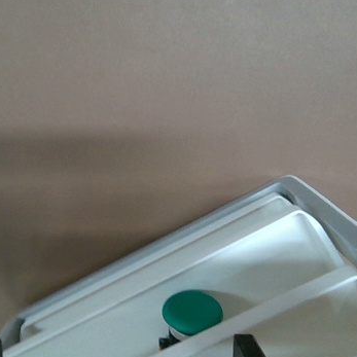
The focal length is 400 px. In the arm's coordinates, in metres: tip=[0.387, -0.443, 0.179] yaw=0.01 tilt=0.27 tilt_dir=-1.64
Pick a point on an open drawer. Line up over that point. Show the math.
Open drawer: pixel (276, 252)
Going straight down, the gripper lands at: (136, 192)
Gap right in the image ≈ 0.093 m
Gap up in the image ≈ -0.009 m
Image right, in the arm's axes = (cos(yaw), sin(yaw)) = (cos(0.01), sin(0.01)) = (1.000, 0.010)
Image up, in the arm's axes = (-sin(yaw), cos(yaw)) = (-0.010, 1.000)
Move = gap right · image right + gap up · image up = 0.093 · (1.000, 0.010) + (-0.009) · (-0.010, 1.000) = (0.093, -0.008) m
Goal = tip + move = (0.387, -0.443) + (0.093, -0.008) = (0.480, -0.451) m
Distance to move = √(0.093² + (-0.008)²) = 0.093 m
Lined up to begin with (within 0.02 m)? 0.093 ≥ 0.02, so no
